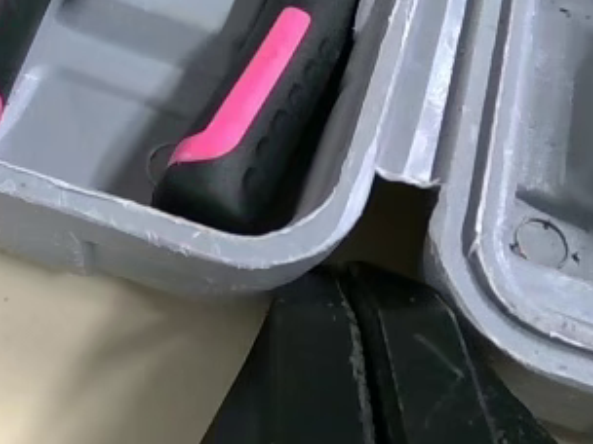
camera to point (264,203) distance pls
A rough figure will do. 3 inches
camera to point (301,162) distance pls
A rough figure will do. 4 inches
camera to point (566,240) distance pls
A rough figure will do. 4 inches
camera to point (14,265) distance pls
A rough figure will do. 4 inches
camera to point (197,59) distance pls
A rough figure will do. 4 inches
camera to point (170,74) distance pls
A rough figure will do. 4 inches
